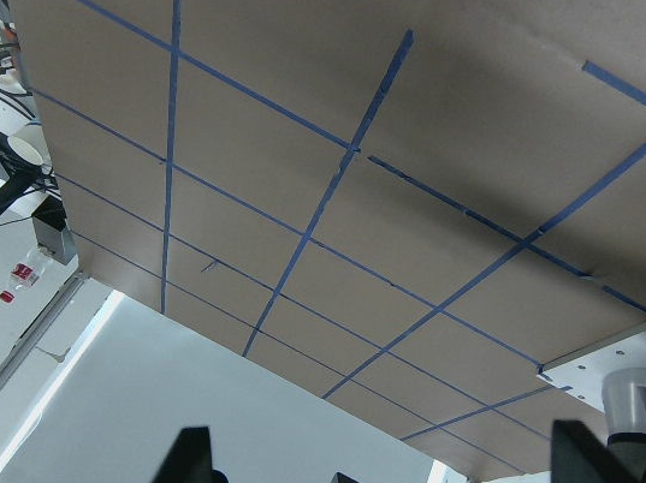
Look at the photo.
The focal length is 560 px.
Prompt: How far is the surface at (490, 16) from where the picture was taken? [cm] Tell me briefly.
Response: The estimated depth of the surface at (490, 16) from the camera is 46.5 centimetres.

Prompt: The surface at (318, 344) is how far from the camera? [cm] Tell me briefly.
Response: The distance from the camera to the surface at (318, 344) is 120.4 centimetres.

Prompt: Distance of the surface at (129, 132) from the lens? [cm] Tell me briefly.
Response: Relative to the camera, the surface at (129, 132) sits at a depth of 84.4 centimetres.

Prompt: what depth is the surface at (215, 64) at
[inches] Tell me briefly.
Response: The surface at (215, 64) is at a depth of 25.6 inches.

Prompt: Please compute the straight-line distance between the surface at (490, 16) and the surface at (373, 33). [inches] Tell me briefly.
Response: As the crow flies, the surface at (490, 16) to the surface at (373, 33) is 4.4 inches.

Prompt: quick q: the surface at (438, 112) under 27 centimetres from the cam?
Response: no

